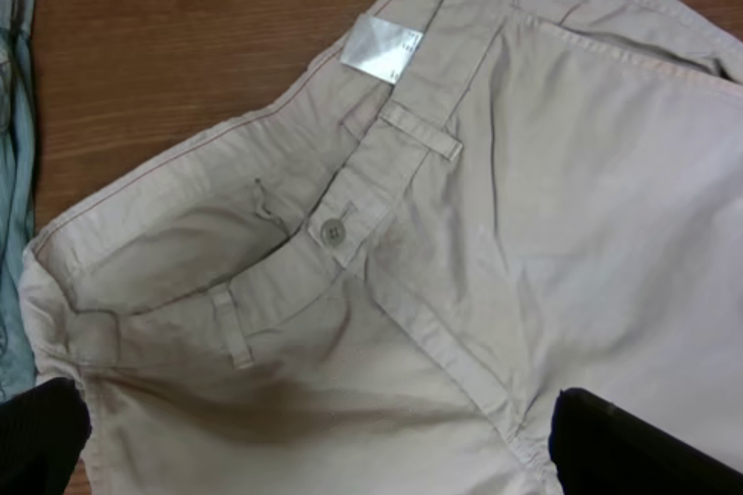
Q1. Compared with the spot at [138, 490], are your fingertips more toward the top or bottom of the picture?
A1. top

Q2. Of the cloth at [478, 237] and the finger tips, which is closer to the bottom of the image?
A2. the finger tips

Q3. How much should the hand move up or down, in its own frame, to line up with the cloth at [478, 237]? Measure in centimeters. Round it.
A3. 7 down

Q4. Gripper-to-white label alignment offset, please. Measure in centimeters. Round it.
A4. 4 to the right, 4 up

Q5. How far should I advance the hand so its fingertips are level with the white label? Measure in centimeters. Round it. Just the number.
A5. 27

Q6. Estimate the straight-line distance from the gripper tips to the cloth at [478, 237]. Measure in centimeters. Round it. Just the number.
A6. 25

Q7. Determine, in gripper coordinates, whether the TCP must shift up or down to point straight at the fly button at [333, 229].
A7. down

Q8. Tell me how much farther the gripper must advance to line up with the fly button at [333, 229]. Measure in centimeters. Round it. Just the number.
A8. 22

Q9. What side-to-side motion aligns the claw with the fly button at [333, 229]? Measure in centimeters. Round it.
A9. 1 to the right

